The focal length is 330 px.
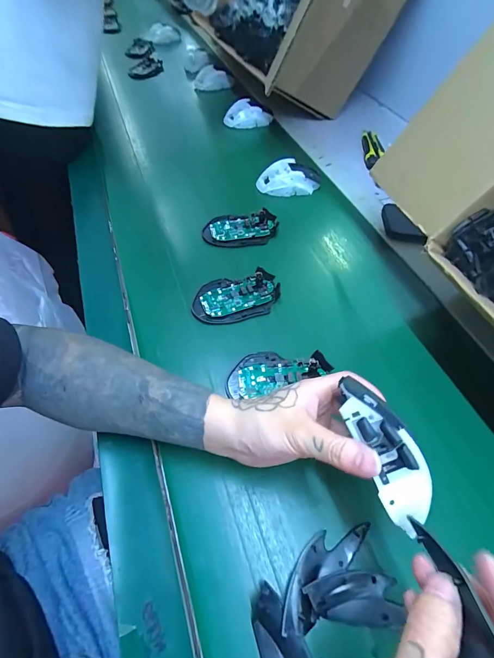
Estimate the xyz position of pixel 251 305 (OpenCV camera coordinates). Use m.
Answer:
(0.006, -0.031, 0.430)

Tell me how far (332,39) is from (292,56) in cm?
16.8

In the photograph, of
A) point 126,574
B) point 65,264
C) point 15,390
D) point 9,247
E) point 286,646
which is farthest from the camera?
point 65,264

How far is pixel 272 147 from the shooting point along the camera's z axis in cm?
82.0

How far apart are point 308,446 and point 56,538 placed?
351 millimetres

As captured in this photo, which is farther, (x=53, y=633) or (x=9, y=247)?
(x=9, y=247)

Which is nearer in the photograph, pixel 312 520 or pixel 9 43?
pixel 312 520

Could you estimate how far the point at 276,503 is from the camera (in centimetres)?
30.4

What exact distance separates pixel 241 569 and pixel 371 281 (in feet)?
1.637

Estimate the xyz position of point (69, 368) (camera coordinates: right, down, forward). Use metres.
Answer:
(-0.159, 0.035, 0.296)

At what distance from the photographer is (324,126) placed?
794 millimetres

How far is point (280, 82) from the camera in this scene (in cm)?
53.0

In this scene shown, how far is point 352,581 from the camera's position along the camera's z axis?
266mm

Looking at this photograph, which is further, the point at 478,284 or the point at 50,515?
the point at 50,515

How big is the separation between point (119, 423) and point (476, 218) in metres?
0.395

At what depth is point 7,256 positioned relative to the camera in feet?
1.671

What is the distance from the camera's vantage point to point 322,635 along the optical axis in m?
0.246

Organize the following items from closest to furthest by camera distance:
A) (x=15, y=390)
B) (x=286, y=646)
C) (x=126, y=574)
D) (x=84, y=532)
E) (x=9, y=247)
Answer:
(x=286, y=646) < (x=126, y=574) < (x=15, y=390) < (x=84, y=532) < (x=9, y=247)

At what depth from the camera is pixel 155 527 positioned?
11.44 inches

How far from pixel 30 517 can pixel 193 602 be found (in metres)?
0.285

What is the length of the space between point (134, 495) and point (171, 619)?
0.318ft

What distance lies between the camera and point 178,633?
9.80 inches

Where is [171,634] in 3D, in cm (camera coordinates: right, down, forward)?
(-5.7, 23.0, 24.8)
